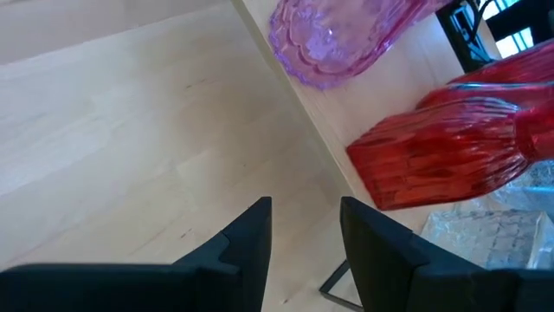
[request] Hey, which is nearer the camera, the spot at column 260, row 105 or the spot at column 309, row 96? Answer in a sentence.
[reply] Of the spot at column 260, row 105 and the spot at column 309, row 96, the shallower in depth is the spot at column 309, row 96.
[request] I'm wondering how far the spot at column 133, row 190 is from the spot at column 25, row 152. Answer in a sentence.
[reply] The straight-line distance between the spot at column 25, row 152 and the spot at column 133, row 190 is 3.3 inches.
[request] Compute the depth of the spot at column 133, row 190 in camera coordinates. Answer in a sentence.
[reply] The depth at the spot at column 133, row 190 is 10.0 inches.
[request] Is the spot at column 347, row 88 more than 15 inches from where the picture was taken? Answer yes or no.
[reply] no
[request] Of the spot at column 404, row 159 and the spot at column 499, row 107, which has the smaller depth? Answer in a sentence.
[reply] Of the spot at column 499, row 107 and the spot at column 404, row 159, the one nearer the lens is the spot at column 499, row 107.
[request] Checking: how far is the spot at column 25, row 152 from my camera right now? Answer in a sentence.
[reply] The camera's distance to the spot at column 25, row 152 comes out to 8.8 inches.
